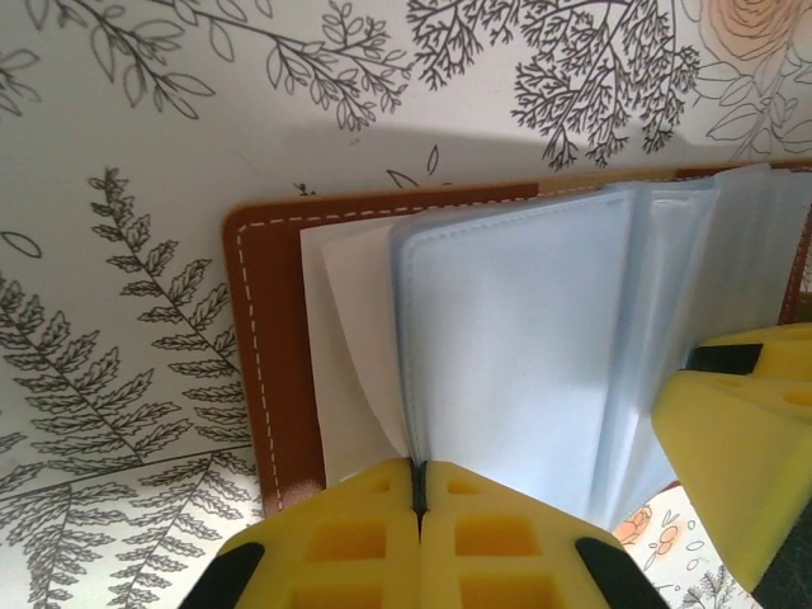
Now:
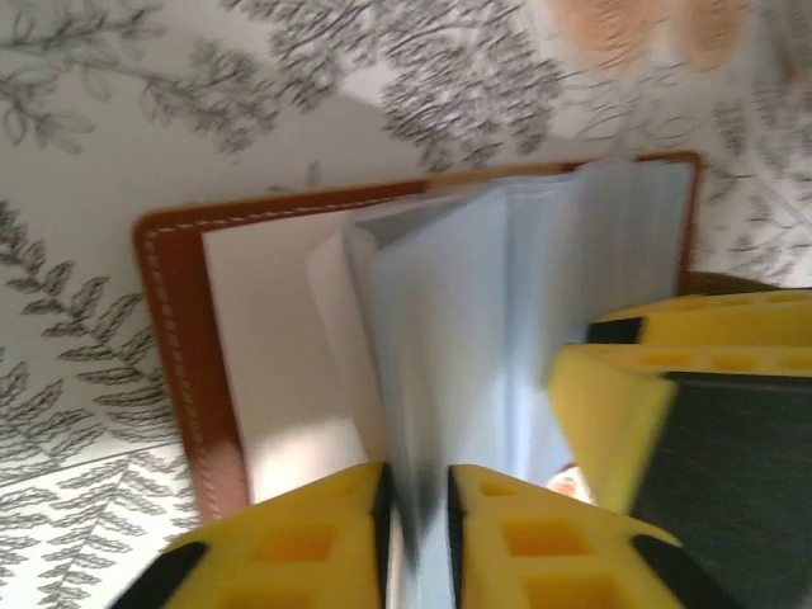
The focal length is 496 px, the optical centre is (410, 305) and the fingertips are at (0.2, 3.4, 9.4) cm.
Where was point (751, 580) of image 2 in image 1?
out of view
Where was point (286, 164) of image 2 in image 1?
[407, 146]
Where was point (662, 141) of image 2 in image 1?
[792, 146]
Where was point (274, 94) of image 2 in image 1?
[405, 66]
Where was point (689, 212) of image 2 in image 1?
[808, 227]
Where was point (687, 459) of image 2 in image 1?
out of view
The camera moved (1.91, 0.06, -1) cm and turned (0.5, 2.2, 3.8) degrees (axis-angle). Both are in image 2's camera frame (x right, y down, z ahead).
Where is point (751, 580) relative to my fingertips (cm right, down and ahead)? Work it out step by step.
Match in image 1: out of view, so can't triangulate
Estimated depth ≈ 8.8 cm
Right of the camera ≈ 6.2 cm
Down from the camera ≈ 5.0 cm
Offset = (right, down, depth) − fingertips = (6.2, 5.0, 8.8) − (0.2, 3.4, 9.4) = (6.0, 1.6, -0.6) cm
Between the fingers? no
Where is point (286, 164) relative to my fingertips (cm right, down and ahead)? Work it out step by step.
Match in image 1: (407, 146)
Lens distortion: small
Without the rotation = (407, 146) rotated by (-0.5, -2.2, -3.8) degrees = (378, 152)
Shift in x = 378 − 286 = 92 px
Pixels from centre = 378 − 410 = -32 px
Depth = (focal length × move right − pixels from centre × move ahead) / shift = (496 × 1.91 − (-32) × (-1)) / 92 = (947.36 − 32) / 92 = 915.36 / 92 = 9.9 cm
Right of the camera = (x − centre x) × depth / focal length = (286 − 410) × 9.9 / 496 = -2.5 cm
Down from the camera = (y − centre y) × depth / focal length = (164 − 305) × 9.9 / 496 = -2.8 cm
Offset = (right, down, depth) − fingertips = (-2.5, -2.8, 9.9) − (0.2, 3.4, 9.4) = (-2.7, -6.2, 0.5) cm
Between the fingers? no
